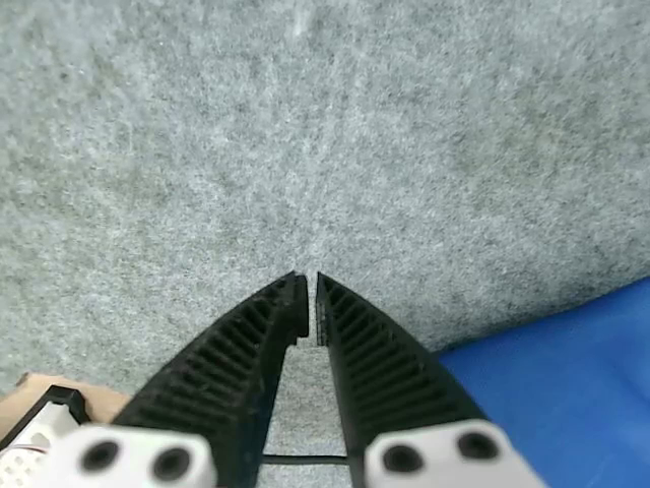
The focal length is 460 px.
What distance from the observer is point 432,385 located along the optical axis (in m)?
0.092

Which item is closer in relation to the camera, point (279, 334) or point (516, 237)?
point (279, 334)

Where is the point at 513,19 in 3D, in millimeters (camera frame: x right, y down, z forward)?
(63, -70, 150)

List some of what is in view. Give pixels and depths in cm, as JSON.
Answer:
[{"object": "blue shirt", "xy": [570, 382], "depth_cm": 19.4}]

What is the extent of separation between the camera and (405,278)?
194 mm

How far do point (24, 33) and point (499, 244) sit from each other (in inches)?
7.45

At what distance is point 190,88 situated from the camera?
16.2 cm

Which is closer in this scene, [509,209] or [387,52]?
[387,52]

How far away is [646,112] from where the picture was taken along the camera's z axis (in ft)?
0.528

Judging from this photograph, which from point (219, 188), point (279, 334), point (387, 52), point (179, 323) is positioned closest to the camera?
point (279, 334)

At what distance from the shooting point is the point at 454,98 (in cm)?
16.1

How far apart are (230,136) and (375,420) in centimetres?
11.8

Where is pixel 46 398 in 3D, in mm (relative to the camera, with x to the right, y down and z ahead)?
(-134, 79, 227)

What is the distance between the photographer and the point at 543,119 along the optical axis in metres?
0.163

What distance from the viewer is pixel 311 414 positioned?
9.02 inches

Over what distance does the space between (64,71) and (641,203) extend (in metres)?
0.217

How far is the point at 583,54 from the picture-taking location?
0.153 m

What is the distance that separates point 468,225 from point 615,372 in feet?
0.291
